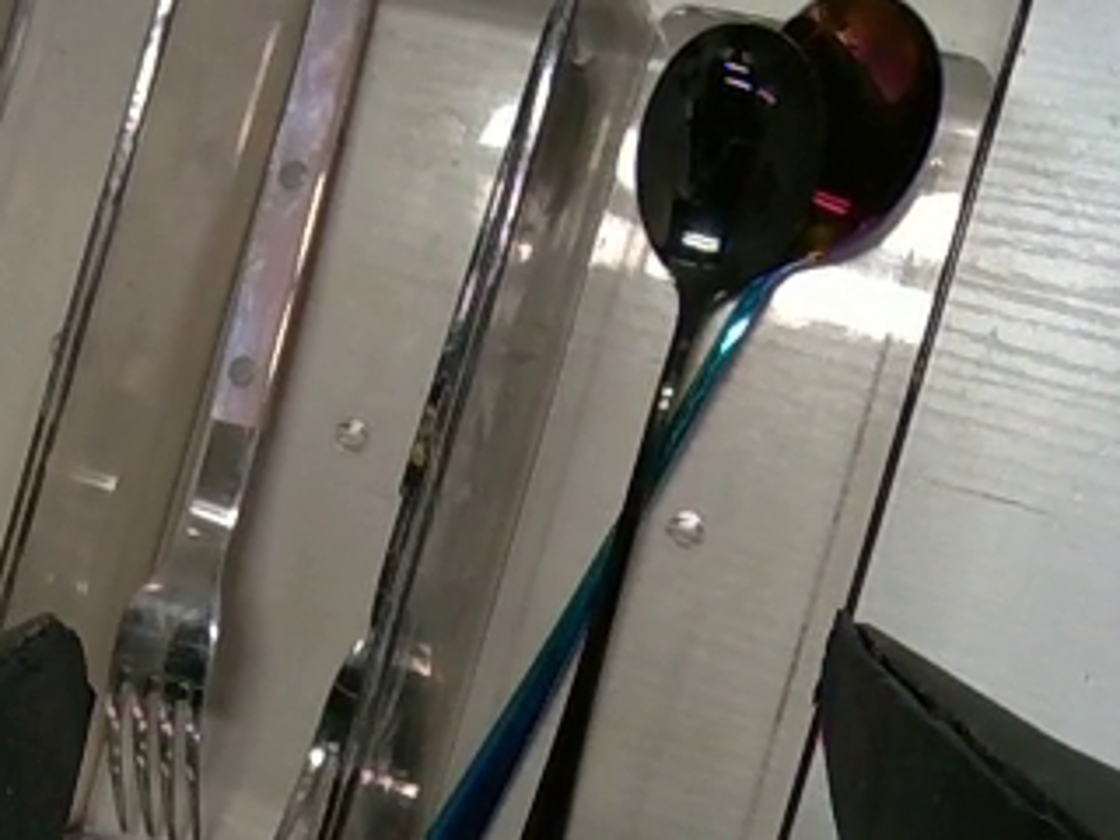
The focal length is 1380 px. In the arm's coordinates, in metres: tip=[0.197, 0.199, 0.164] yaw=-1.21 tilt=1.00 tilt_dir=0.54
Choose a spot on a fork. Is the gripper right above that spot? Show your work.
Fork: pixel (169, 624)
Spot straight below the gripper: (670, 639)
Gap right in the image: about -0.110 m
Gap up in the image: about 0.003 m
Image right, in the arm's axes = (cos(yaw), sin(yaw)) = (cos(-1.21), sin(-1.21)) = (0.353, -0.936)
Image up, in the arm's axes = (-sin(yaw), cos(yaw)) = (0.936, 0.353)
Move = gap right * image right + gap up * image up = -0.110 * (0.353, -0.936) + 0.003 * (0.936, 0.353) = (-0.036, 0.104) m
Target = tip + move = (0.197, 0.199) + (-0.036, 0.104) = (0.161, 0.303) m
Distance to move = sqrt((-0.036)^2 + 0.104^2) = 0.110 m
Lined up (within 0.02 m)? 0.110 >= 0.02, so no
